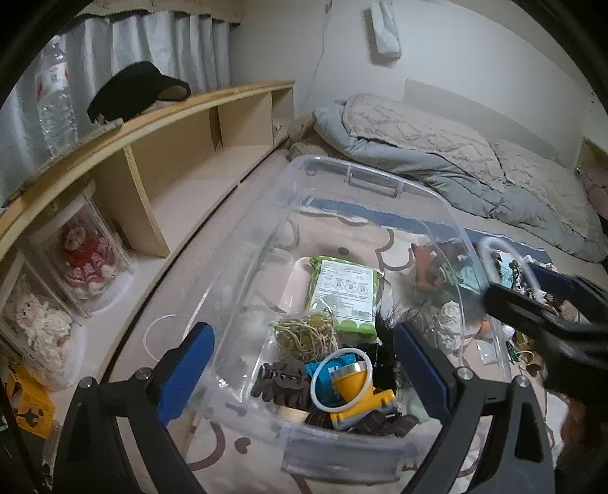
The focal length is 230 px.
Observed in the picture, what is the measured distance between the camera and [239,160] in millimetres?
796

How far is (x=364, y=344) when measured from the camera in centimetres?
29.3

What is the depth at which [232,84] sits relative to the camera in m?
0.98

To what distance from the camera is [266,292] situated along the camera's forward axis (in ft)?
1.31

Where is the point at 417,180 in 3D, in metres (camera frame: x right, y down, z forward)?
(0.413, -0.287, 0.731)

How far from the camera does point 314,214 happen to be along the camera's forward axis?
0.55m

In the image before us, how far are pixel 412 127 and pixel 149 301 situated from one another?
96.4 centimetres

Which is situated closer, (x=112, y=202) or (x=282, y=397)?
(x=282, y=397)

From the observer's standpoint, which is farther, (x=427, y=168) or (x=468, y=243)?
(x=427, y=168)

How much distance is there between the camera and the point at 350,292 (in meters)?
0.35

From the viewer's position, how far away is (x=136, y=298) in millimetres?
356

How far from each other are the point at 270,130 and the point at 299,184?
26.53 inches

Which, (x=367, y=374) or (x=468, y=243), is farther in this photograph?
(x=468, y=243)

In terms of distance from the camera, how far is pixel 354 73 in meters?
0.85

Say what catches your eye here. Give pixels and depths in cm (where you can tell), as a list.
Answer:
- wooden shelf (171, 151): 64.2 cm
- yellow headlamp (357, 398): 20.3 cm
- green packet (344, 292): 34.9 cm
- clear plastic bin (380, 173)
- water bottle (54, 102)
- small white ring (313, 384)

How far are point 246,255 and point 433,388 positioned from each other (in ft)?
0.60

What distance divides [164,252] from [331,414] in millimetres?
420

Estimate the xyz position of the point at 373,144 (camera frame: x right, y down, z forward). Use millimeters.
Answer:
(245, -395, 702)
